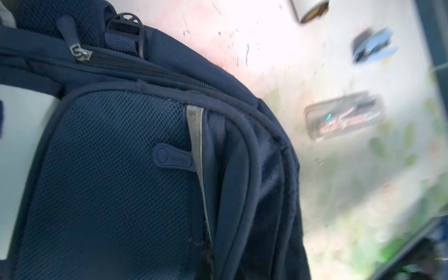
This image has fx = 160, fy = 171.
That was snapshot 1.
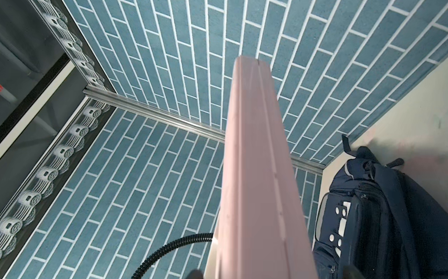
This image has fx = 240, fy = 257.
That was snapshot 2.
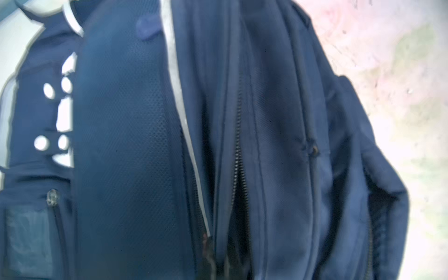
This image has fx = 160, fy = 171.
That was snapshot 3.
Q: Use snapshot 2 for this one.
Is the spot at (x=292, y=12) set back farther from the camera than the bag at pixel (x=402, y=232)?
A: Yes.
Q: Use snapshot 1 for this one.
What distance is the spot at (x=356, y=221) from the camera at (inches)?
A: ~10.7 in.
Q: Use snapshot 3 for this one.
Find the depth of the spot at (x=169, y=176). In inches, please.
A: ~4.0 in.
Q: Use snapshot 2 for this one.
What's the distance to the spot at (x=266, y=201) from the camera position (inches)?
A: ~3.6 in.
